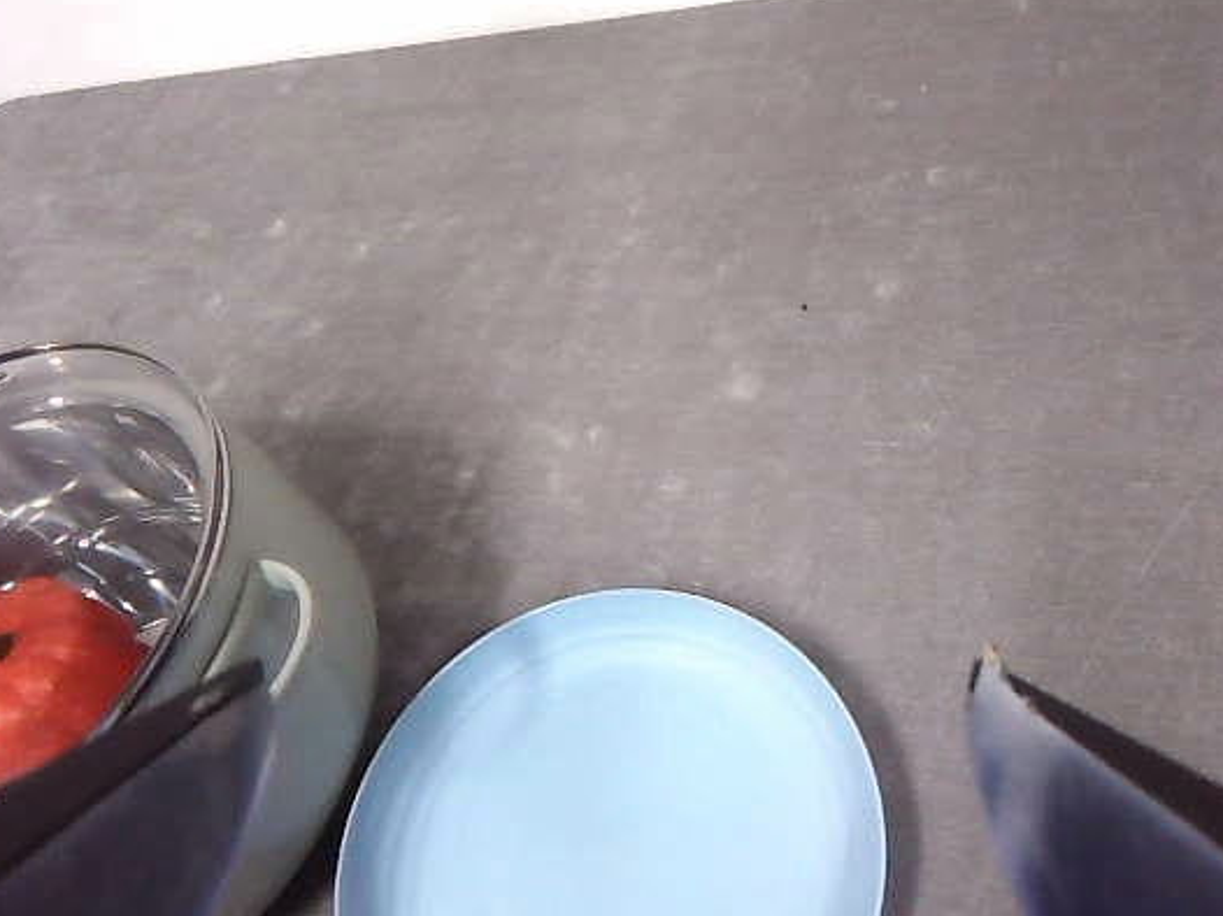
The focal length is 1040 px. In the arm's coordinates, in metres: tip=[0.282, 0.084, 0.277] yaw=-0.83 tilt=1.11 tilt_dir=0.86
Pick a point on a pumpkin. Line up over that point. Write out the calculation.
Pumpkin: pixel (15, 684)
Going straight down, the gripper lands: below the image
Error right in the image ≈ -0.260 m
Error up in the image ≈ 0.126 m
Image right, in the arm's axes = (cos(yaw), sin(yaw)) = (cos(-0.83), sin(-0.83)) = (0.675, -0.738)
Image up, in the arm's axes = (-sin(yaw), cos(yaw)) = (0.738, 0.675)
Move = error right * image right + error up * image up = -0.260 * (0.675, -0.738) + 0.126 * (0.738, 0.675) = (-0.083, 0.277) m
Target = tip + move = (0.282, 0.084) + (-0.083, 0.277) = (0.199, 0.361) m
Distance to move = sqrt((-0.083)^2 + 0.277^2) = 0.289 m
Already lined up (within 0.02 m)? 0.289 >= 0.02, so no
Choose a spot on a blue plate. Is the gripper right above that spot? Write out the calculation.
Blue plate: pixel (631, 777)
Going straight down, the gripper lands: below the image
Error right in the image ≈ -0.055 m
Error up in the image ≈ 0.114 m
Image right, in the arm's axes = (cos(yaw), sin(yaw)) = (cos(-0.83), sin(-0.83)) = (0.675, -0.738)
Image up, in the arm's axes = (-sin(yaw), cos(yaw)) = (0.738, 0.675)
Move = error right * image right + error up * image up = -0.055 * (0.675, -0.738) + 0.114 * (0.738, 0.675) = (0.047, 0.118) m
Target = tip + move = (0.282, 0.084) + (0.047, 0.118) = (0.329, 0.202) m
Distance to move = sqrt(0.047^2 + 0.118^2) = 0.127 m
Lined up (within 0.02 m)? 0.127 >= 0.02, so no
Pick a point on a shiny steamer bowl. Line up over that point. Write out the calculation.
Shiny steamer bowl: pixel (82, 466)
Going straight down, the gripper lands: below the image
Error right in the image ≈ -0.273 m
Error up in the image ≈ 0.235 m
Image right, in the arm's axes = (cos(yaw), sin(yaw)) = (cos(-0.83), sin(-0.83)) = (0.675, -0.738)
Image up, in the arm's axes = (-sin(yaw), cos(yaw)) = (0.738, 0.675)
Move = error right * image right + error up * image up = -0.273 * (0.675, -0.738) + 0.235 * (0.738, 0.675) = (-0.011, 0.360) m
Target = tip + move = (0.282, 0.084) + (-0.011, 0.360) = (0.271, 0.444) m
Distance to move = sqrt((-0.011)^2 + 0.360^2) = 0.360 m
Already lined up (within 0.02 m)? 0.360 >= 0.02, so no
